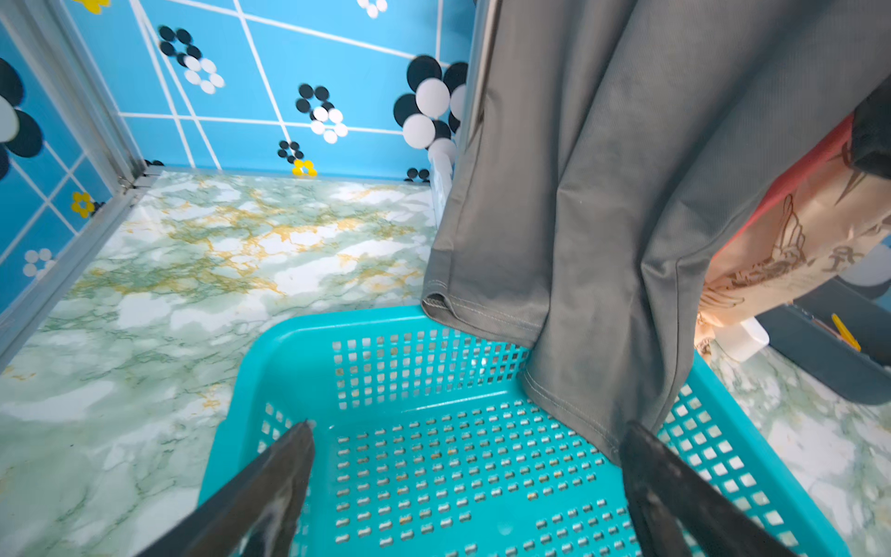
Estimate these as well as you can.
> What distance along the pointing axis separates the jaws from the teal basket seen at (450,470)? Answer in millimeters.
~102 mm
